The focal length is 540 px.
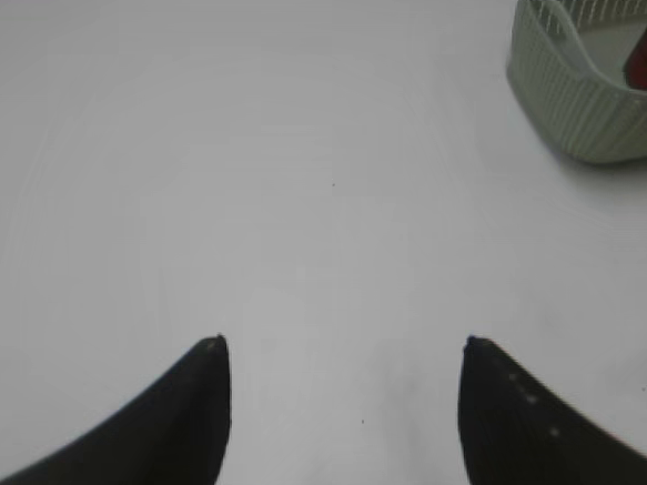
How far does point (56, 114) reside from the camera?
44.0cm

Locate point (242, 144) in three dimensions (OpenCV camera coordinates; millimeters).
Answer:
(-64, -77, 430)

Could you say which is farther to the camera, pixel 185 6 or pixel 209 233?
pixel 185 6

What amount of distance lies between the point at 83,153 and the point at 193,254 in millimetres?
127

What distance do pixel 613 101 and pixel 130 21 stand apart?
0.401 m

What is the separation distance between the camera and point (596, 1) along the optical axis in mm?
471

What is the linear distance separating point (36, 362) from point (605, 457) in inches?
13.77

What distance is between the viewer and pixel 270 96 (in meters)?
0.455

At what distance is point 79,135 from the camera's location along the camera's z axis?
431 millimetres

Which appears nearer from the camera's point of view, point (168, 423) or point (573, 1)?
point (168, 423)

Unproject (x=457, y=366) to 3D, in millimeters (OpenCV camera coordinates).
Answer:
(85, 79, 348)

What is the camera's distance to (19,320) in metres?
0.359

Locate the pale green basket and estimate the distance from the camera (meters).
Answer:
(582, 107), 0.377 meters

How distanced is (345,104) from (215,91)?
0.109 metres

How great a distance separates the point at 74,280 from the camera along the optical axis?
37.3 centimetres

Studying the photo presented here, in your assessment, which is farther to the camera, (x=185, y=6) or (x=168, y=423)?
(x=185, y=6)

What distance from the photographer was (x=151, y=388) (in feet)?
0.313

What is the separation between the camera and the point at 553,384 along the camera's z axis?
343mm
